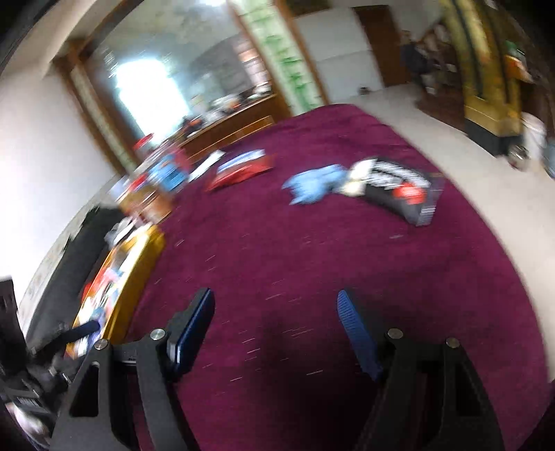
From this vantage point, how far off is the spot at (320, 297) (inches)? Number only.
7.4
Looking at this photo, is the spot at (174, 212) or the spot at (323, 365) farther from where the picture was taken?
spot at (174, 212)
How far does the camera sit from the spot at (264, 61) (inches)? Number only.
37.2
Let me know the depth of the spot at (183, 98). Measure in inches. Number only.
48.3
